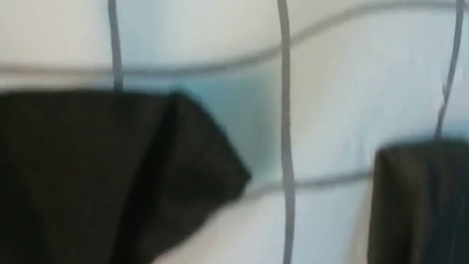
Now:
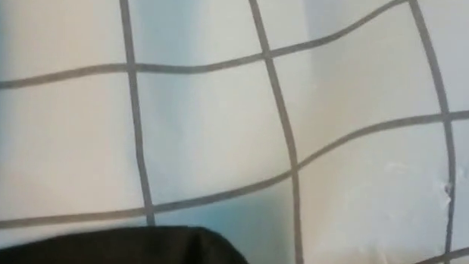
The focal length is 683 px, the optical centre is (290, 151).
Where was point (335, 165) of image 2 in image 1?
[334, 45]
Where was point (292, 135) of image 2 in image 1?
[286, 6]
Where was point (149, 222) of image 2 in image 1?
[116, 87]
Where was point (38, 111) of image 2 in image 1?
out of view
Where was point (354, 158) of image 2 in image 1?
[358, 39]
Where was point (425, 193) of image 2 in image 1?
[429, 89]
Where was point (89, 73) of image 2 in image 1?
out of view
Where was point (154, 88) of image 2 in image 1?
out of view
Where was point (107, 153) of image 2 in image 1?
out of view
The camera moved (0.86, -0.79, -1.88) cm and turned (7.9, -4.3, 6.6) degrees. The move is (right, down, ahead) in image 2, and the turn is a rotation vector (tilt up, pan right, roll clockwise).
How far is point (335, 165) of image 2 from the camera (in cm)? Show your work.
Same point in image 1: (334, 45)
Lens distortion: small
Corrected for the turn = (334, 45) rotated by (-7.9, 4.3, -6.6) degrees = (378, 132)
Shift in x = 378 - 335 = 43 px
Pixels from centre = 378 - 290 = 88 px
Depth = (focal length * move right - pixels from centre * move ahead) / shift = (683 * 0.86 - 88 * (-1.88)) / 43 = (587.38 - (-165.44)) / 43 = 752.82 / 43 = 17.5 cm
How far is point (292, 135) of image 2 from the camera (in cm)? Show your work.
Same point in image 1: (286, 6)
Lens distortion: small
Corrected for the turn = (286, 6) rotated by (-7.9, 4.3, -6.6) degrees = (326, 100)
Shift in y = 100 - 135 = -35 px
Pixels from centre = 100 - 151 = -51 px
Depth = (focal length * move down - pixels from centre * move ahead) / shift = (683 * (-0.79) - (-51) * (-1.88)) / (-35) = (-539.57 - 95.88) / (-35) = -635.45 / (-35) = 18.2 cm
